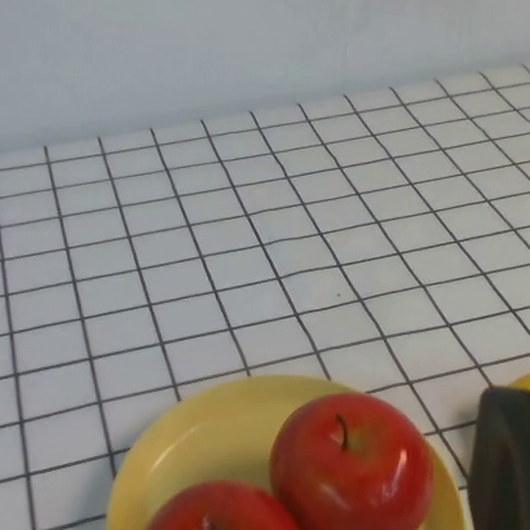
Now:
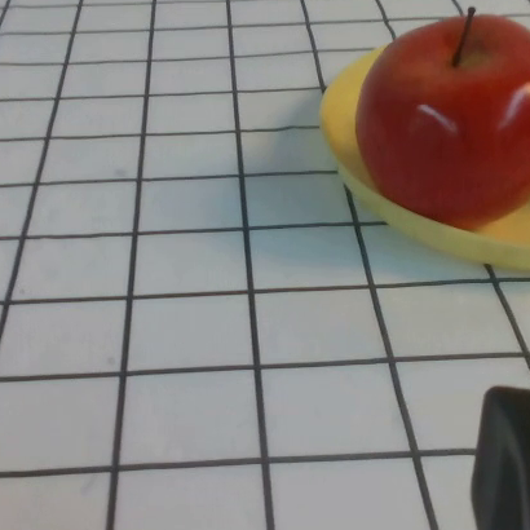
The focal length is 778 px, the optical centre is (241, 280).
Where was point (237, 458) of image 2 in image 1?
out of view
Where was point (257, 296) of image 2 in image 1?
out of view
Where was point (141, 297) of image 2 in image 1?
out of view
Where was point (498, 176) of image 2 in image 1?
out of view
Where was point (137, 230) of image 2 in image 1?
out of view
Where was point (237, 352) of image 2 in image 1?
out of view
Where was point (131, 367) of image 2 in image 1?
out of view
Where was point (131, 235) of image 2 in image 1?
out of view
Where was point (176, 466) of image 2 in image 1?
out of view
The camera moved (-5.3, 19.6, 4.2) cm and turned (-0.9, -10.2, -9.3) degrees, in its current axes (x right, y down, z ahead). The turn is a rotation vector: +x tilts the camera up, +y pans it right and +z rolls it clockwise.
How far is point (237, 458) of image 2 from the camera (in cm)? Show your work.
Match in image 1: out of view, so can't triangulate
Depth ~ 25.4 cm
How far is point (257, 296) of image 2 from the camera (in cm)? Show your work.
Match in image 1: out of view, so can't triangulate
Depth ~ 31.0 cm
